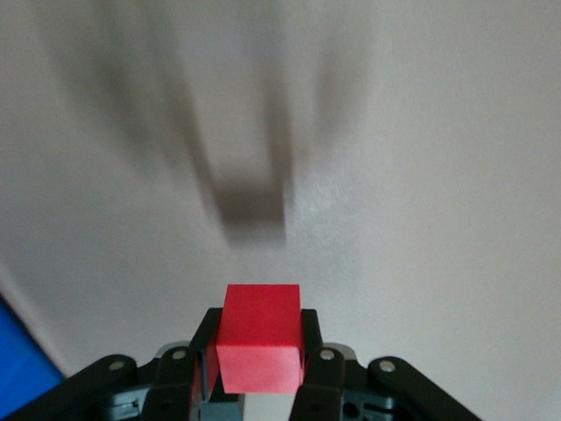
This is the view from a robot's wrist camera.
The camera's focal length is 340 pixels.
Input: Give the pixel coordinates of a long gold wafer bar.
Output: I don't see a long gold wafer bar.
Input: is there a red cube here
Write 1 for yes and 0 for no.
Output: 1
